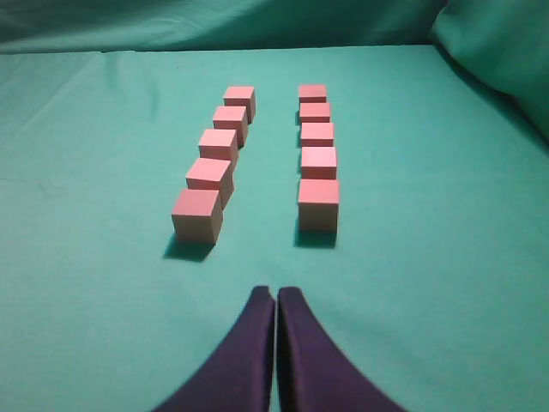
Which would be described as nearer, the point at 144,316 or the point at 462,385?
the point at 462,385

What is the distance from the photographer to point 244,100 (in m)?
0.457

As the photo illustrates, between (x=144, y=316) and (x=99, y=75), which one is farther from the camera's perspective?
(x=99, y=75)

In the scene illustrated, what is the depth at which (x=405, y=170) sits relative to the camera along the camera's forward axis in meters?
0.378

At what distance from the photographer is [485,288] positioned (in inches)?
10.80

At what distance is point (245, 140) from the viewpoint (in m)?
0.436

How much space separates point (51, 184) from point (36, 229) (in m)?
0.068

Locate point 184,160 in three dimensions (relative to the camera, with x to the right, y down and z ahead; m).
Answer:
(-0.088, -0.029, 0.406)

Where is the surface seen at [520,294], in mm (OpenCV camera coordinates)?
(155, 66, 270)

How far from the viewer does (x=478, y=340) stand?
24.6cm

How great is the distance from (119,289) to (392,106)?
13.81 inches

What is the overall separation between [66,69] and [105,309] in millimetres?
479

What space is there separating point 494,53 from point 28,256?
0.497m

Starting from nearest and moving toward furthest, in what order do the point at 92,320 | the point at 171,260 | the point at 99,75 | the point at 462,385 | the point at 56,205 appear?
the point at 462,385
the point at 92,320
the point at 171,260
the point at 56,205
the point at 99,75

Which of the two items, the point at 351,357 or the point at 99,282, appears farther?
the point at 99,282

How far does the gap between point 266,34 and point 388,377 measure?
0.570 metres

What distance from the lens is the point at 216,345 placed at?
250mm

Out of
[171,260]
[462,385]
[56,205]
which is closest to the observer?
[462,385]

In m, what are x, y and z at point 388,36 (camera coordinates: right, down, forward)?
(0.177, -0.244, 0.672)

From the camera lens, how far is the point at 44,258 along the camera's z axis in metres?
0.305

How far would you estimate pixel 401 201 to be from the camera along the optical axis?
343 millimetres

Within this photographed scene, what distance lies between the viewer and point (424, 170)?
0.379 metres

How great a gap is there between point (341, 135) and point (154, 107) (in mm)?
229
